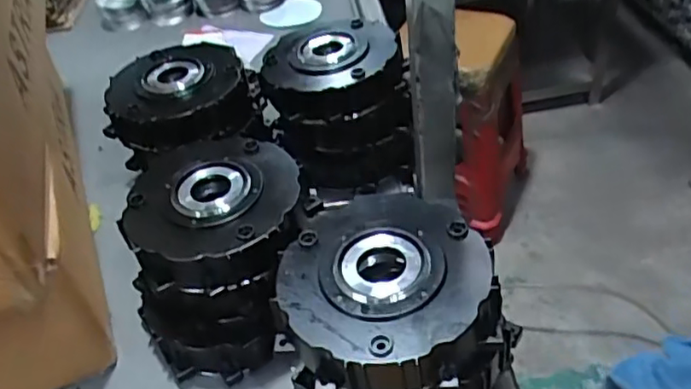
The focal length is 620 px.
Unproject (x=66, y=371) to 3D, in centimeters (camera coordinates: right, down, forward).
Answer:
(-26.8, 17.0, 59.3)

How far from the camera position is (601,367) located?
1416 mm

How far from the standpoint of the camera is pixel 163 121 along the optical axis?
27.42 inches

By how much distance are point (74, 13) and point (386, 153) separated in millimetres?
797

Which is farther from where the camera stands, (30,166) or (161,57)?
(161,57)

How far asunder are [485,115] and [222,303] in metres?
1.12

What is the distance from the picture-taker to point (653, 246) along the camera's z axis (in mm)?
1734

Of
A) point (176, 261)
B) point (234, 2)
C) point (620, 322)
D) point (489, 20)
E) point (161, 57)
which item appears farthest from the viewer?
point (489, 20)

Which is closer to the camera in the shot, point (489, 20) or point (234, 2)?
point (234, 2)

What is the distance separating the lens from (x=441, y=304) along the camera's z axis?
458mm

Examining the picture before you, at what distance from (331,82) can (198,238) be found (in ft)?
0.84

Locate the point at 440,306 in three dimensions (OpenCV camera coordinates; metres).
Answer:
(0.070, 0.083, 0.456)

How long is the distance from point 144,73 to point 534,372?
1120mm

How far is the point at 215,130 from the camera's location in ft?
2.40

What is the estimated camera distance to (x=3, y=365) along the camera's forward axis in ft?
1.82

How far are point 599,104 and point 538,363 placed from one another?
4.187 ft

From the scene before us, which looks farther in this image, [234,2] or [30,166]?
[234,2]

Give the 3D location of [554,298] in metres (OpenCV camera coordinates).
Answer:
(0.524, 0.260, 1.545)

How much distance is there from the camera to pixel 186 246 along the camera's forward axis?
53.8 cm

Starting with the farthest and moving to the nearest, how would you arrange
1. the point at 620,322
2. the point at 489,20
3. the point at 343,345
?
the point at 489,20 → the point at 620,322 → the point at 343,345

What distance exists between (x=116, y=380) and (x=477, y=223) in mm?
1236

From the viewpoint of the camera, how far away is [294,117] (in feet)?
2.38

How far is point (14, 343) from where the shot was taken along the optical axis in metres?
0.54
